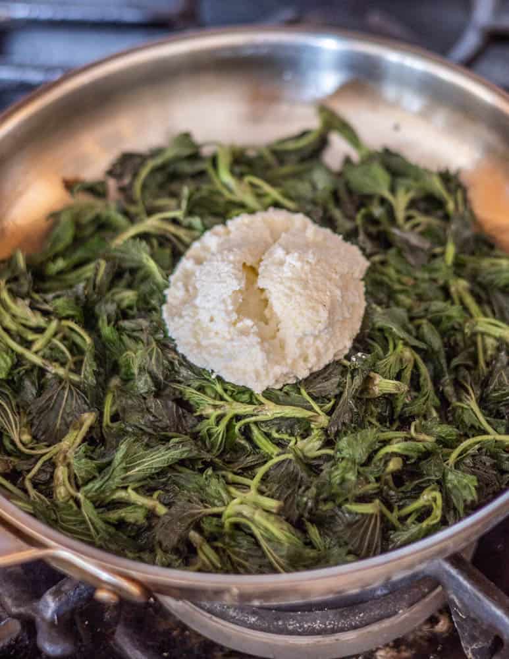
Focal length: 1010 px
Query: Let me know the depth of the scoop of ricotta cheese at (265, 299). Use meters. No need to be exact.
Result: 0.45 meters.
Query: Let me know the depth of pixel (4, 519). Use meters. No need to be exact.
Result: 0.38 meters.
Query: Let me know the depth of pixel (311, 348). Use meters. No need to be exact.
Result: 0.43 meters.
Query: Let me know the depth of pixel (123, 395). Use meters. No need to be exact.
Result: 0.44 meters.
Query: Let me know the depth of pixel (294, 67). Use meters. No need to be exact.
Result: 0.56 meters.
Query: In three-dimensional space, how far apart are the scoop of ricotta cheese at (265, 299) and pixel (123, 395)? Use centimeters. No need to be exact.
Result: 8 centimeters.
